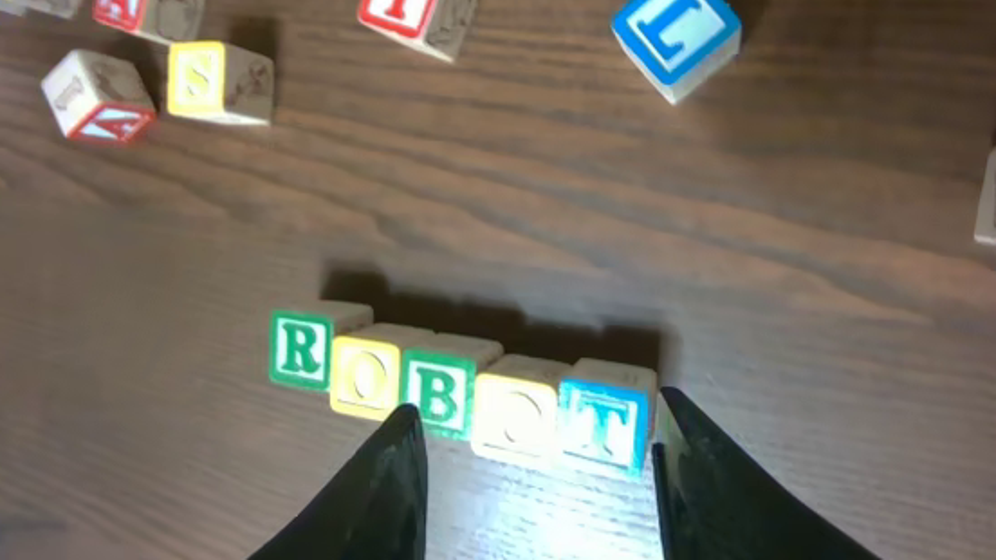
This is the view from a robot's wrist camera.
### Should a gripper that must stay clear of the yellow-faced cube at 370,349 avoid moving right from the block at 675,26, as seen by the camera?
no

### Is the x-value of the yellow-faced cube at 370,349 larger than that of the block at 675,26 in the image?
no

